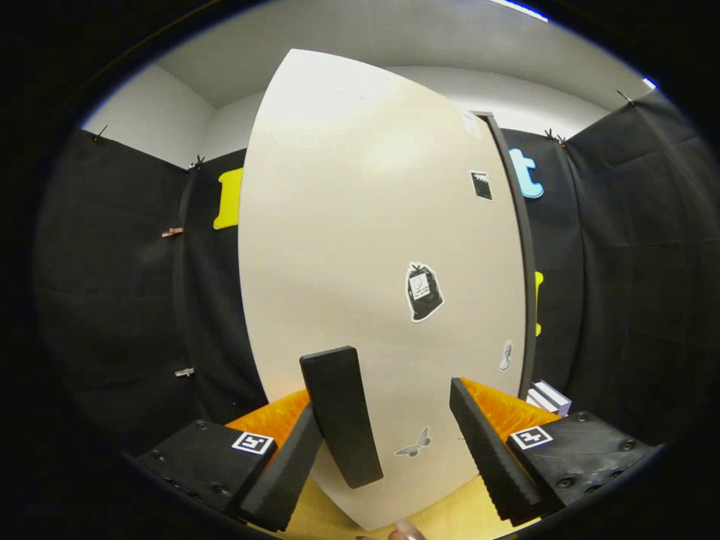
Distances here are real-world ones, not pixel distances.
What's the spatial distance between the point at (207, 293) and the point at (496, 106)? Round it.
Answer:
around 1.59 m
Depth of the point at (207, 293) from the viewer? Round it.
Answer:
around 0.84 m
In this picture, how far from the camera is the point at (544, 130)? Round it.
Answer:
around 0.74 m
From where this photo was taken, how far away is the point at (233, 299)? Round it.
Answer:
around 0.82 m
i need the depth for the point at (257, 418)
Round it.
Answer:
around 0.09 m
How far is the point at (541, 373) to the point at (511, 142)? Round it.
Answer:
around 1.12 m
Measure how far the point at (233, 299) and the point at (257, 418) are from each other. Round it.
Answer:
around 0.84 m
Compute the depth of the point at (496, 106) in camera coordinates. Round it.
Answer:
around 0.78 m
